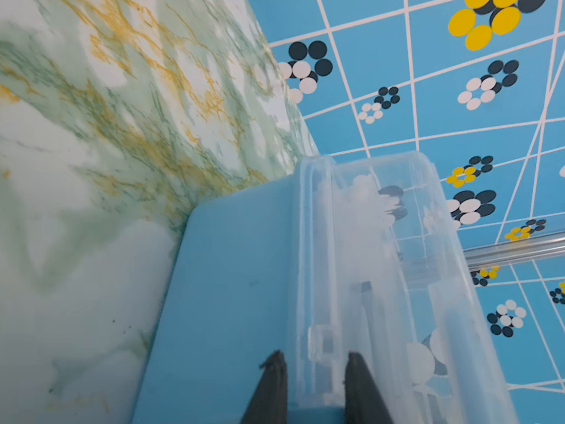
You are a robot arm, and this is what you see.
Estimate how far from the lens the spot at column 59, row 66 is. approximately 13.3 cm
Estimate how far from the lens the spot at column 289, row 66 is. approximately 44.1 cm
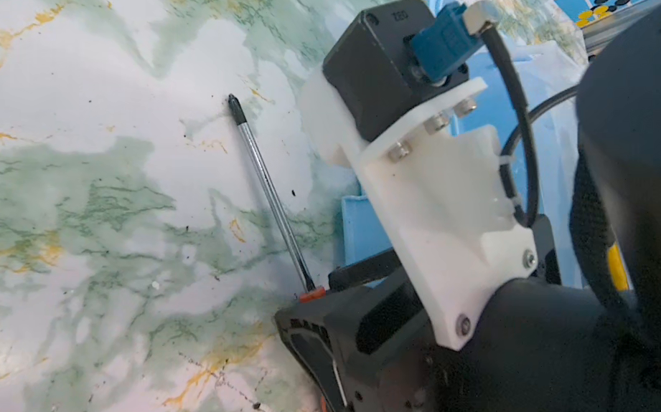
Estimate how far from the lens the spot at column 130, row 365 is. approximately 18.3 cm
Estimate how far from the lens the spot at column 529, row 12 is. approximately 60.9 cm
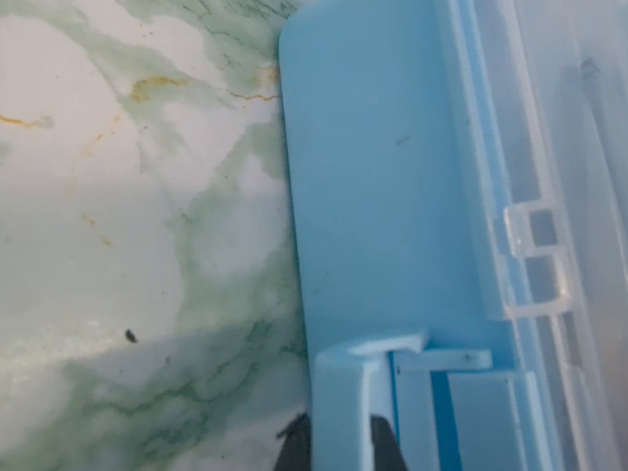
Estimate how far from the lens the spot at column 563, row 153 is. approximately 9.6 cm
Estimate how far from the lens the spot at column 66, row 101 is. approximately 11.2 cm
